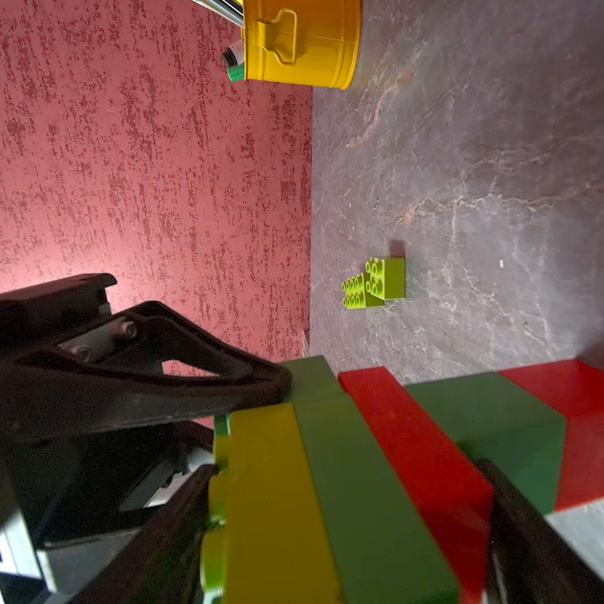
| finger-to-yellow bucket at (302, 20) gap (centimeters) | 37.5 |
